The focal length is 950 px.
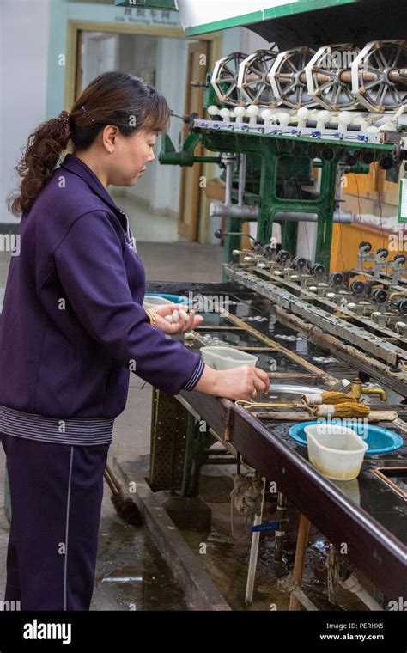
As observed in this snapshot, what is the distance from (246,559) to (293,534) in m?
0.23

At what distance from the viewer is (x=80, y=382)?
2.06 meters

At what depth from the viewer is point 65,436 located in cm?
208

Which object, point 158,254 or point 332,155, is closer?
point 332,155

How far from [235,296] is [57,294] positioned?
6.15 feet

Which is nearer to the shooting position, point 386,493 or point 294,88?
point 386,493

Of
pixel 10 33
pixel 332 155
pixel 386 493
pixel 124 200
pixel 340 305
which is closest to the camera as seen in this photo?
pixel 386 493

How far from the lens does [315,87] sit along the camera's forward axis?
338 centimetres

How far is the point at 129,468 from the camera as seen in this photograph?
4449 mm

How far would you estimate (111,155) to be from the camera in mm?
2090

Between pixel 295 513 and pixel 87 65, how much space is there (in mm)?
12649

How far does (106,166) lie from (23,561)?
0.90m

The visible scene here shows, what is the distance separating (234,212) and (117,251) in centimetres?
268

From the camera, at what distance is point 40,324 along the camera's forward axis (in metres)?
2.05

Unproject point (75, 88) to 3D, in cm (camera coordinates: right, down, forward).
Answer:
(-146, -271, 1085)

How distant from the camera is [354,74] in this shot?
3.06 m

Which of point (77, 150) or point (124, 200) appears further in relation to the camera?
point (124, 200)

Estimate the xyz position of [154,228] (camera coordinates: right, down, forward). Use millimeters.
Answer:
(-635, -1253, 12273)

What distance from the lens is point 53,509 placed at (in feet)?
6.93

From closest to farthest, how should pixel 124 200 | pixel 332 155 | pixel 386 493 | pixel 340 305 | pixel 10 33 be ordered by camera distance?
pixel 386 493 < pixel 340 305 < pixel 332 155 < pixel 10 33 < pixel 124 200

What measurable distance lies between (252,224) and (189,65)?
421 centimetres

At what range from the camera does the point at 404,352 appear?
8.84ft

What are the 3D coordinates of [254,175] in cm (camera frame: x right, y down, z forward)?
(27, -80, 504)
